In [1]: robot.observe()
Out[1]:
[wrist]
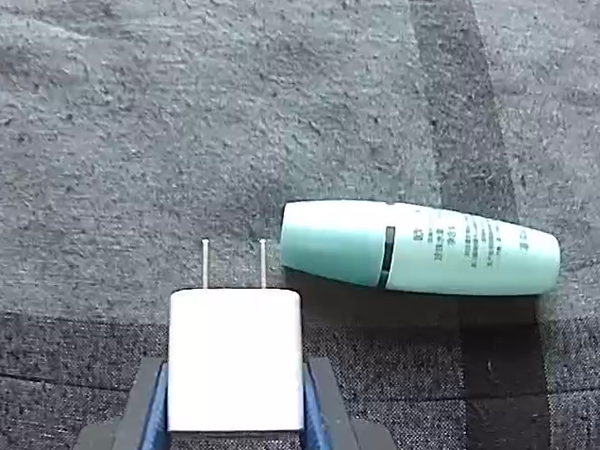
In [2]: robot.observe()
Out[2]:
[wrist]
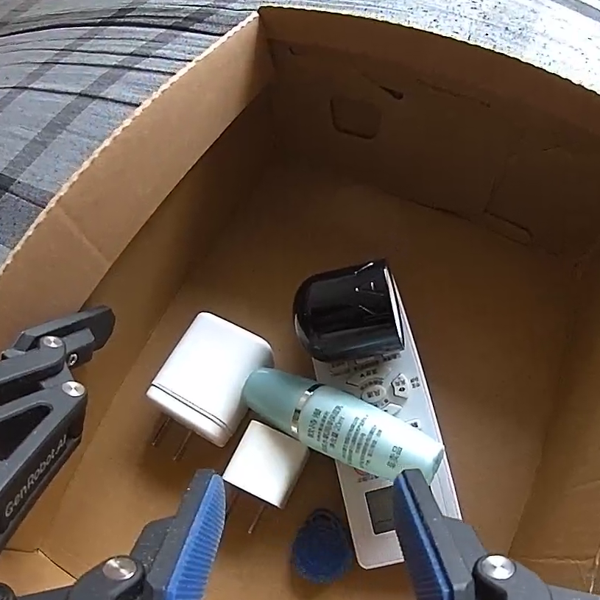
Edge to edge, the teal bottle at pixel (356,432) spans 2.5cm.
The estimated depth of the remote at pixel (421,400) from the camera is 19.4cm.
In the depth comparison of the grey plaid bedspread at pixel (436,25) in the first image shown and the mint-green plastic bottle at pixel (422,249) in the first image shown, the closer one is the mint-green plastic bottle.
